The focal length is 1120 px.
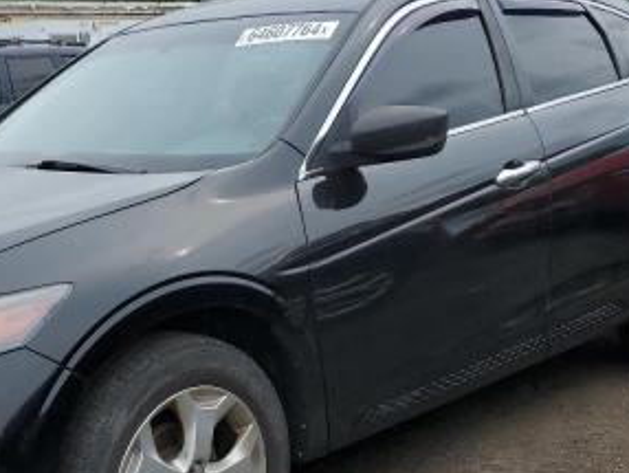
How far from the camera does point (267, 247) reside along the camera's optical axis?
294 cm

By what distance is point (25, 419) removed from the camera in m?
2.34

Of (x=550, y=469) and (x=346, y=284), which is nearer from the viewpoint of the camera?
(x=346, y=284)

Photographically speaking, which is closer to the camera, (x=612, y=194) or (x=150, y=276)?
(x=150, y=276)

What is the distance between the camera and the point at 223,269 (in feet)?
9.22

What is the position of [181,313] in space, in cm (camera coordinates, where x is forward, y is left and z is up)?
(272, 32, -19)

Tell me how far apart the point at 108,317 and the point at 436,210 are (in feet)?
4.12

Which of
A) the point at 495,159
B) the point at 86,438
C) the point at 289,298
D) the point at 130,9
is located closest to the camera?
the point at 86,438

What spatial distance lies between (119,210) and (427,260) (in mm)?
1026

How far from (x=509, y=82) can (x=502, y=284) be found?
29.2 inches

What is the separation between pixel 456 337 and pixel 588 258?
814 millimetres

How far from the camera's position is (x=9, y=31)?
2845 centimetres

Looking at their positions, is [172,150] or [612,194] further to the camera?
[612,194]

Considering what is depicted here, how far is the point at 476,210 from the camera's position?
11.7 ft

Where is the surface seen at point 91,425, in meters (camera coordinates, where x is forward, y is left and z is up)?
(2.46, 0.50, -0.43)

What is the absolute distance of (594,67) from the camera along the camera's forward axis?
449 cm

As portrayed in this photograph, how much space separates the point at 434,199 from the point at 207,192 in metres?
0.81

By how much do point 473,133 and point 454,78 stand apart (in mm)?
212

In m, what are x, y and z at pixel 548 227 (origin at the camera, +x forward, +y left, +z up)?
(3.88, -0.77, 0.02)

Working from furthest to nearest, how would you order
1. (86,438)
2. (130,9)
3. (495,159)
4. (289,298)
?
(130,9) → (495,159) → (289,298) → (86,438)

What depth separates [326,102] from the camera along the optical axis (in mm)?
3297

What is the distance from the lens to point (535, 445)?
13.3ft

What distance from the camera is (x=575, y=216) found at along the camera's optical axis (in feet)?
13.2
